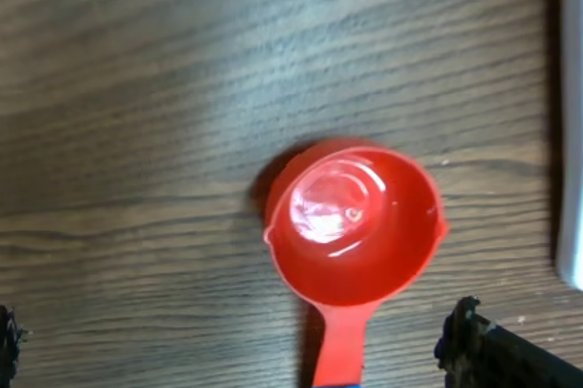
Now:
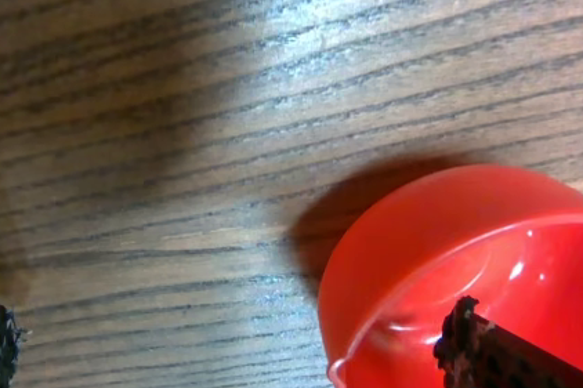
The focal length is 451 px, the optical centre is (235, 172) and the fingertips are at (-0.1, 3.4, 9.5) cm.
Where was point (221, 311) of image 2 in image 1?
[213, 236]
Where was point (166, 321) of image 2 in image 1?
[180, 242]
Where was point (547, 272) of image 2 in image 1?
[395, 200]
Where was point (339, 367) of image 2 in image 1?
[268, 233]
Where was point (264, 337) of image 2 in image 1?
[239, 256]
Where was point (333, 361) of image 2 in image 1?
[265, 229]
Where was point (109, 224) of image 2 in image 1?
[150, 180]
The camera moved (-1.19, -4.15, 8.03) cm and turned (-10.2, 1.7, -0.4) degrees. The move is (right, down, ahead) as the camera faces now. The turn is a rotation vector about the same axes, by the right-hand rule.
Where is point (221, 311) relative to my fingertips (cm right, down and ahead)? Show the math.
Match in image 1: (213, 236)
Lens distortion: small
With the camera's turn undone = (213, 236) rotated by (10.2, -1.7, 0.4) degrees = (200, 155)
Shift in y = 155 - 311 = -156 px
Pixels from centre = 155 - 172 = -17 px
Depth = (focal length × move down - pixels from centre × move ahead) / shift = (451 × (-4.15) - (-17) × 8.03) / (-156) = (-1871.65 - (-136.51)) / (-156) = -1735.14 / (-156) = 11.1 cm
Right of the camera = (x - centre x) × depth / focal length = (221 - 235) × 11.1 / 451 = -0.3 cm
Down from the camera = (y - centre y) × depth / focal length = (311 - 172) × 11.1 / 451 = 3.4 cm
Offset = (right, down, depth) - fingertips = (-0.3, 3.4, 11.1) - (-0.1, 3.4, 9.5) = (-0.2, 0.0, 1.6) cm
Between the fingers? maybe
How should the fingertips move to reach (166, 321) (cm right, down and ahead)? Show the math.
Match in image 1: (180, 242)
Lens distortion: small
With the camera's turn undone = (180, 242) rotated by (10.2, -1.7, 0.4) degrees = (167, 161)
Shift in y = 161 - 321 = -160 px
Pixels from centre = 161 - 172 = -11 px
Depth = (focal length × move down - pixels from centre × move ahead) / shift = (451 × (-4.15) - (-11) × 8.03) / (-160) = (-1871.65 - (-88.33)) / (-160) = -1783.32 / (-160) = 11.1 cm
Right of the camera = (x - centre x) × depth / focal length = (166 - 235) × 11.1 / 451 = -1.7 cm
Down from the camera = (y - centre y) × depth / focal length = (321 - 172) × 11.1 / 451 = 3.7 cm
Offset = (right, down, depth) - fingertips = (-1.7, 3.7, 11.1) - (-0.1, 3.4, 9.5) = (-1.6, 0.3, 1.6) cm
Between the fingers? maybe
